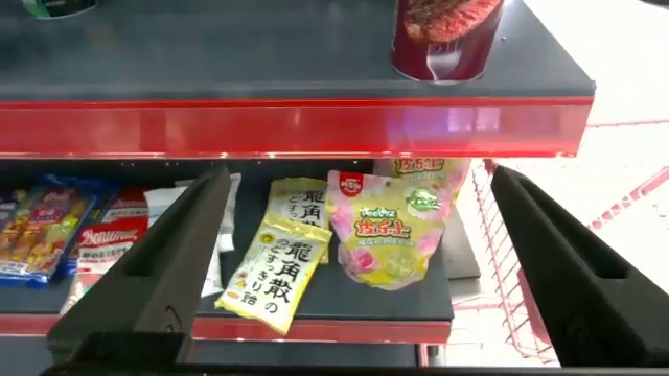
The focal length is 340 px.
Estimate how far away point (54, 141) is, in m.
0.252
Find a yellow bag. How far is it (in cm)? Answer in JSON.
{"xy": [282, 265], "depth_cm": 58.3}
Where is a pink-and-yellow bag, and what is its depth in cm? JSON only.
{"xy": [392, 226], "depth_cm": 49.4}
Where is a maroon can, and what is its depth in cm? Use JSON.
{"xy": [444, 38], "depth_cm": 20.5}
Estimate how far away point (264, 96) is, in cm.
23.5
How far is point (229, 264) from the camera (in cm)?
60.8
